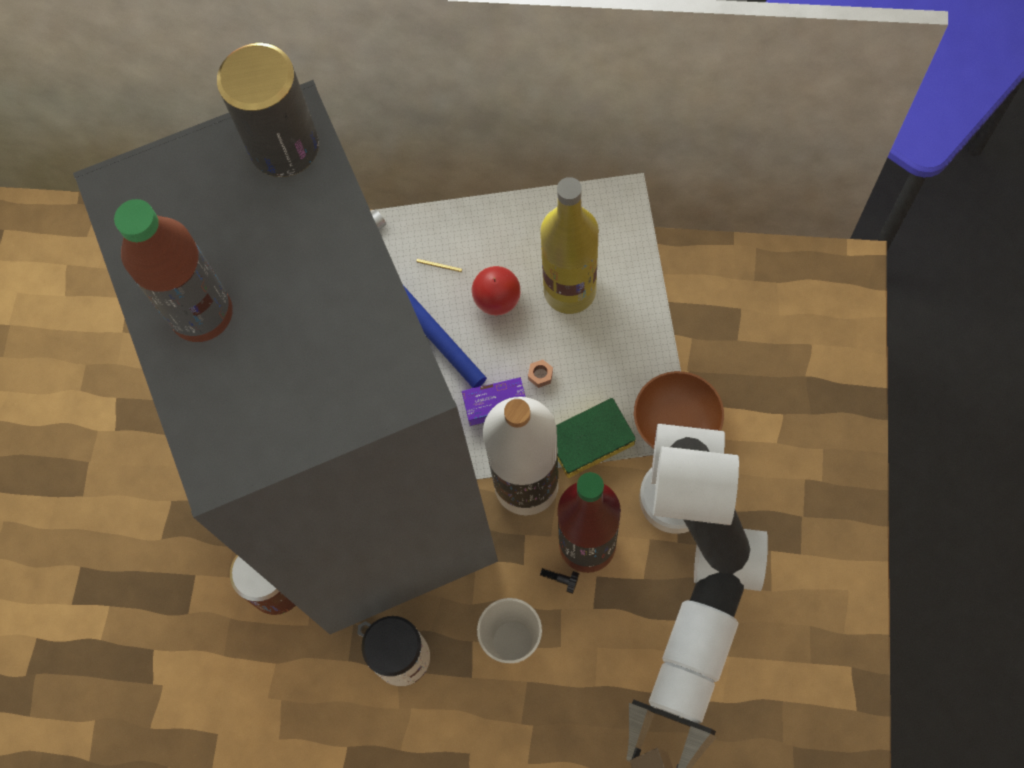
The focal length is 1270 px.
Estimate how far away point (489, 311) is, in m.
1.778
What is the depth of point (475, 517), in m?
1.444
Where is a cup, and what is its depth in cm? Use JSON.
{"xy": [509, 630], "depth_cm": 165.9}
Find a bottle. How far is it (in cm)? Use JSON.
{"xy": [172, 272], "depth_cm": 100.2}
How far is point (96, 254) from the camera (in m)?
1.879
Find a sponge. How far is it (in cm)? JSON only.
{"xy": [592, 437], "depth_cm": 171.7}
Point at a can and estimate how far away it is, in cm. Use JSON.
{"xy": [268, 109], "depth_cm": 106.8}
